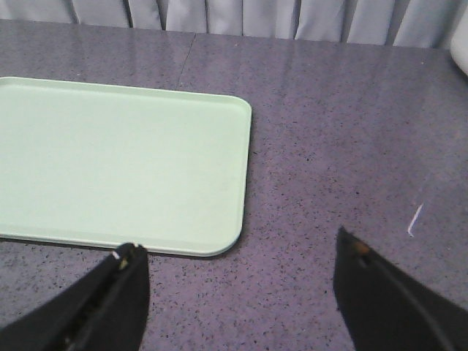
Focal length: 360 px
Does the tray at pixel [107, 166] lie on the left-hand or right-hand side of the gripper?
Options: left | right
left
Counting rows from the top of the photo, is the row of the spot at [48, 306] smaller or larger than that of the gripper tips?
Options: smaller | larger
larger
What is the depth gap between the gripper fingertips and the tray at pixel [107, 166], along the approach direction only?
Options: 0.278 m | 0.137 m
0.278 m
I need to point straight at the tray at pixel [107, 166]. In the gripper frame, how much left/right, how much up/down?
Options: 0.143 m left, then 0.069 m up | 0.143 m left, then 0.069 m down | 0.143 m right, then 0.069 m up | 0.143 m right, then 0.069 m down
0.143 m left, then 0.069 m down
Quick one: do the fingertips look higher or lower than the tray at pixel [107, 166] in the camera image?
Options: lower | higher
lower
